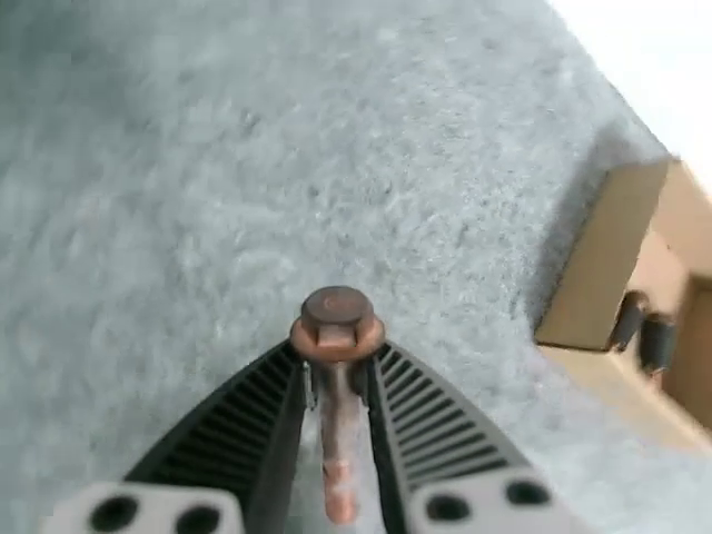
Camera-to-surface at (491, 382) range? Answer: 0.306 meters
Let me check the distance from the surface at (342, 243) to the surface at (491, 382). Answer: 0.130 meters
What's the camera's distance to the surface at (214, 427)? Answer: 0.092 meters
